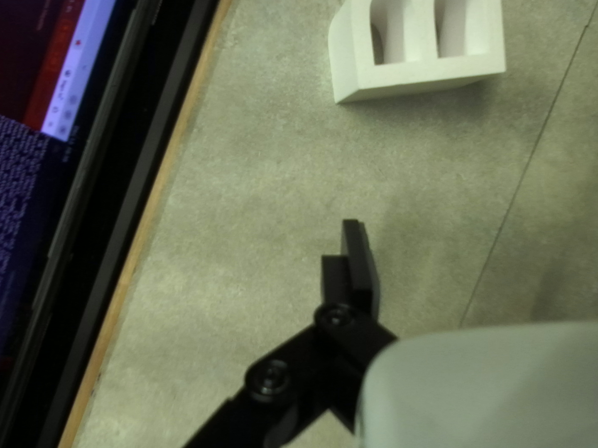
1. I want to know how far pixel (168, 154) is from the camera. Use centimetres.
20.7 centimetres
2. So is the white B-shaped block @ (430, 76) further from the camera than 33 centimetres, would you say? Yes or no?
No
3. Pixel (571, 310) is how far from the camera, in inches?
9.9 inches
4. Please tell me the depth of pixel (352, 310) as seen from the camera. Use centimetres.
10.9 centimetres
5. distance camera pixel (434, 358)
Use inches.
3.0 inches
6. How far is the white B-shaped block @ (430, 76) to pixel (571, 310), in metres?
0.166 metres
